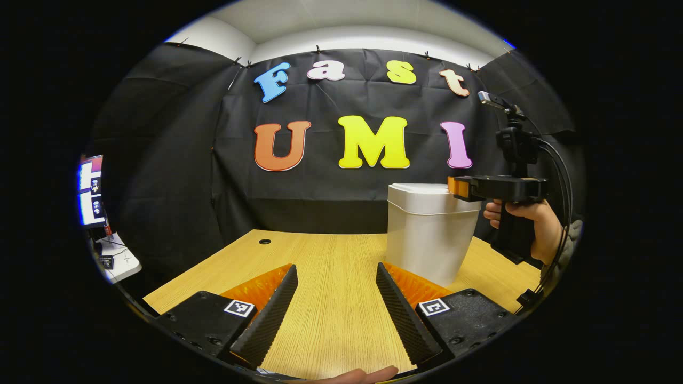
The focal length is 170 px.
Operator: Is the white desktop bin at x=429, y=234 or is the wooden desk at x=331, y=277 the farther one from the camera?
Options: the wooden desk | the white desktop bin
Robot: the wooden desk
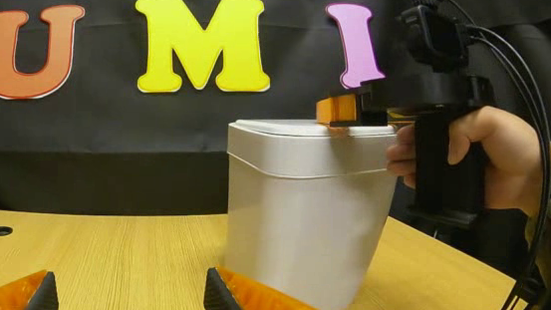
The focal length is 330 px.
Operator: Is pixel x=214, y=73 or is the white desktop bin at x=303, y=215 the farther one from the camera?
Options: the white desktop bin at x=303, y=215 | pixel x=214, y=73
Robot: pixel x=214, y=73
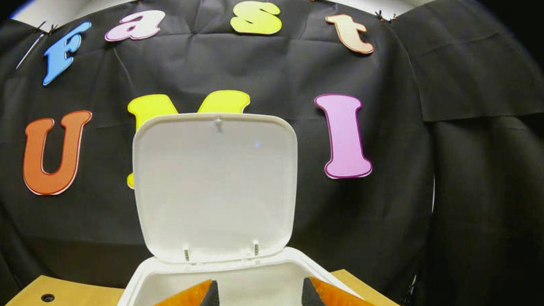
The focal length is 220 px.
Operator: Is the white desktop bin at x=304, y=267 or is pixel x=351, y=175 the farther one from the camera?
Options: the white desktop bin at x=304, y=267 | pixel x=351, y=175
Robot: pixel x=351, y=175
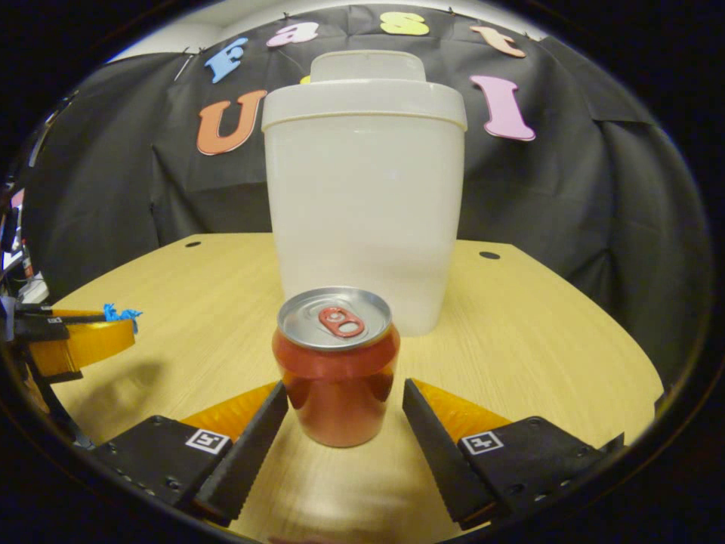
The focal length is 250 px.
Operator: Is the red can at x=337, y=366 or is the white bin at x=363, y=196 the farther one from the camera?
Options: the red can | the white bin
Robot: the white bin
